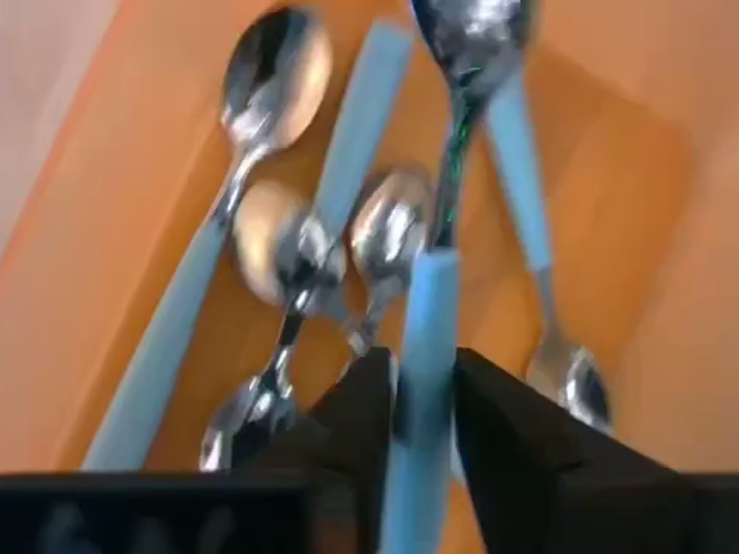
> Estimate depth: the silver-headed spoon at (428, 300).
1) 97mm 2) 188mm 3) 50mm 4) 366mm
1)
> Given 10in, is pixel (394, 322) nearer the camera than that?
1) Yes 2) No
1)
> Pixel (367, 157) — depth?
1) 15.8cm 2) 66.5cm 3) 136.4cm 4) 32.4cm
1)
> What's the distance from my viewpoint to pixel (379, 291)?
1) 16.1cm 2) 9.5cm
1)
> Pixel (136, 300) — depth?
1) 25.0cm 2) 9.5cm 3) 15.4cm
3)
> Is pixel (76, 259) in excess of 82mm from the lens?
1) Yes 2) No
1)
